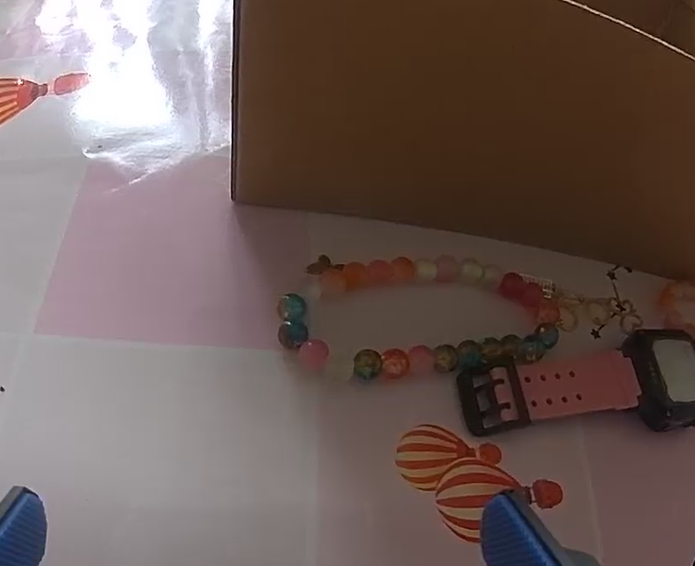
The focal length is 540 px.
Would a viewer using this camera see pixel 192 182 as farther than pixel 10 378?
Yes

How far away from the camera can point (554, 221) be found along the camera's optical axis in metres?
0.21

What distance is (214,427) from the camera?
6.15 inches

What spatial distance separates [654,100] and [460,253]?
0.332 ft

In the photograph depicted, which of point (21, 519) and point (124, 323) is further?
point (124, 323)

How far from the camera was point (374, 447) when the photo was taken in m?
0.16

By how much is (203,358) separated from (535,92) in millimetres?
141

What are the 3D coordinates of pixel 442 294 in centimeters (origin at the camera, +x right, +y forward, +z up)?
(3.6, 20.3, -0.4)

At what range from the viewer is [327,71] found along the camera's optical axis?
159 millimetres

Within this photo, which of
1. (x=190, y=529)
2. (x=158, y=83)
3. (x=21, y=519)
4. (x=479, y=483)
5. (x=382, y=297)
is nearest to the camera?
(x=21, y=519)

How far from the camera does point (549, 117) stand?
0.554 ft

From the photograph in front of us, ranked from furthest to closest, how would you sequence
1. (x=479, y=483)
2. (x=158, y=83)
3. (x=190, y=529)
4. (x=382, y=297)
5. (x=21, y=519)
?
(x=158, y=83) → (x=382, y=297) → (x=479, y=483) → (x=190, y=529) → (x=21, y=519)

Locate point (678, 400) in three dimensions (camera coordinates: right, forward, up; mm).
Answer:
(134, 181, -41)

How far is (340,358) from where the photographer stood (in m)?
0.18

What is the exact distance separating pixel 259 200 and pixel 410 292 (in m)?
0.07

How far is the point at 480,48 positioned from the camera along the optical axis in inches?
5.87

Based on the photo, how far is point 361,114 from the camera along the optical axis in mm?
174

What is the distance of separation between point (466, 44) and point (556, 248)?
0.11 metres

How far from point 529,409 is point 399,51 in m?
0.12

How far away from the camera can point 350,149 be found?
186 mm

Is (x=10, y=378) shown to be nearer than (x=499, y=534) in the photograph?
No

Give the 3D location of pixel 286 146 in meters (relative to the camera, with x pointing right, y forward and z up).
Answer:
(-0.021, 0.186, 0.049)

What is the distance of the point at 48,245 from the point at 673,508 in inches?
10.46
